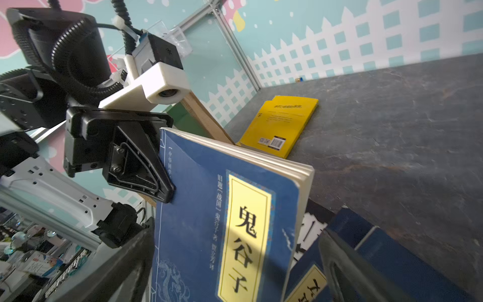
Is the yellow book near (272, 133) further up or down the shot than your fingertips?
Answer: up
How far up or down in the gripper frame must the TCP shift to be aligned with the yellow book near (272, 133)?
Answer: 9.0 centimeters down
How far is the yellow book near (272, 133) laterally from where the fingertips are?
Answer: 9.2 centimeters right
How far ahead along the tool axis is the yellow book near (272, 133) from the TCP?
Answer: 36.5 centimeters
